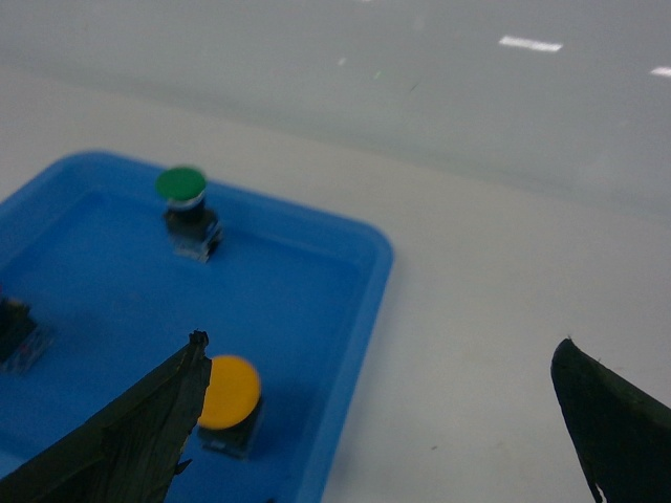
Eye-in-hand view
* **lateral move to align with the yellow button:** 6.8 centimetres left
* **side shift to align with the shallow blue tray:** 6.1 centimetres left
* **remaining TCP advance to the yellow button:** 8.0 centimetres
